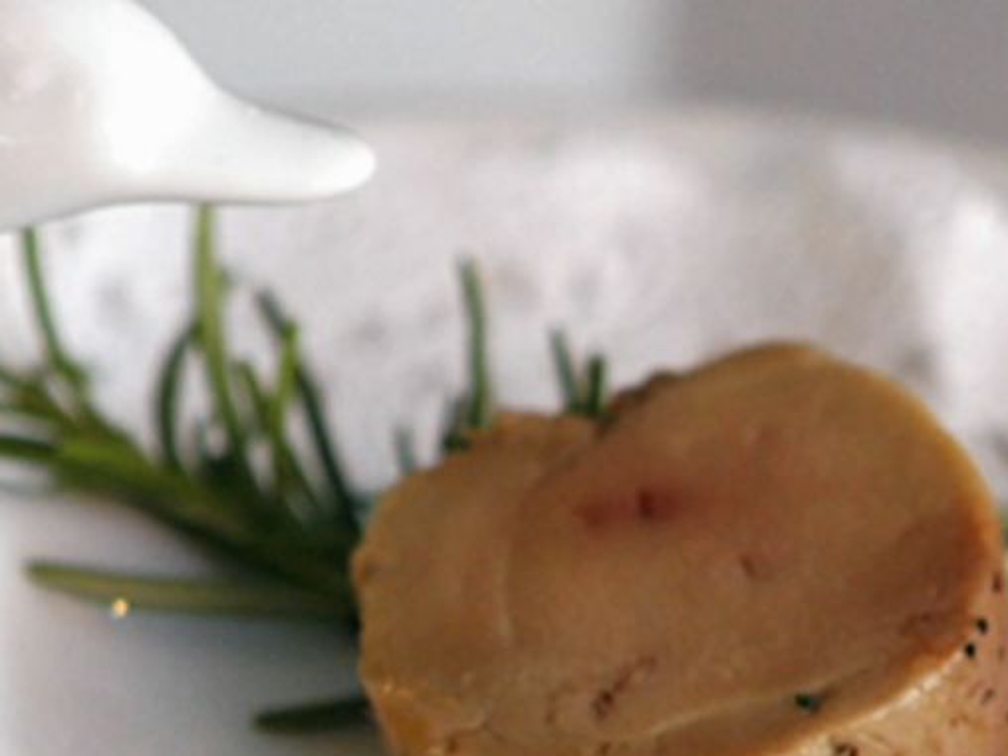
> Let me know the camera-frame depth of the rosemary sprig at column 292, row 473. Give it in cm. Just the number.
26.7
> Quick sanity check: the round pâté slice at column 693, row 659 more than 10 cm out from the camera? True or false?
True
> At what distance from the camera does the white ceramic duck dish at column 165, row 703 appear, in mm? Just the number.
257
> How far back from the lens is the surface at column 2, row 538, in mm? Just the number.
262
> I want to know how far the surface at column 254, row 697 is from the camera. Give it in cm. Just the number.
25.9
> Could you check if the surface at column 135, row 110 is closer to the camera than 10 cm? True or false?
False
